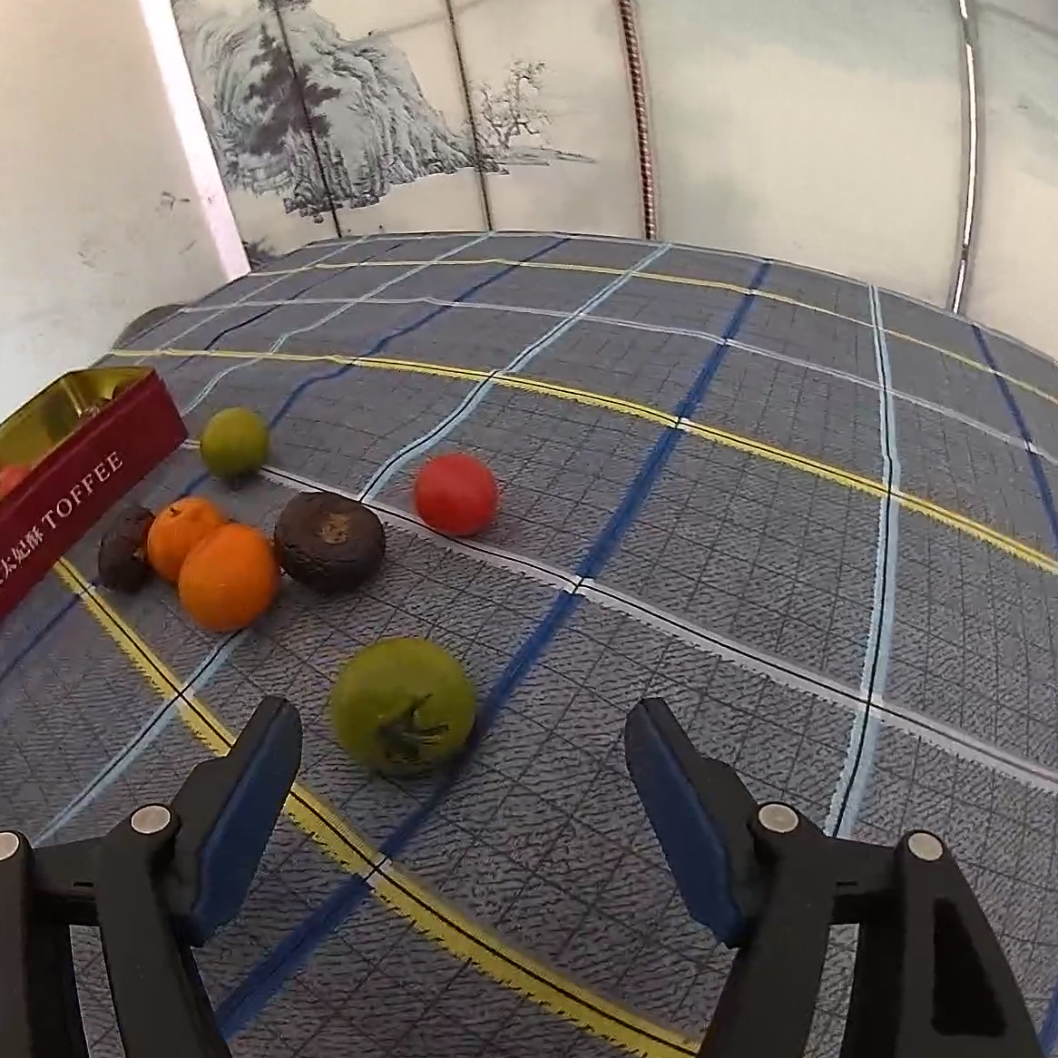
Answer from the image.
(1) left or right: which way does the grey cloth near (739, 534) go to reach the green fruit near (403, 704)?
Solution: left
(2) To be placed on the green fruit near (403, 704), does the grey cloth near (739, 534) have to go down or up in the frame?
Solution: down
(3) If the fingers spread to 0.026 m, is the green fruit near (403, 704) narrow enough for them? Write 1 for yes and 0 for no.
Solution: 0
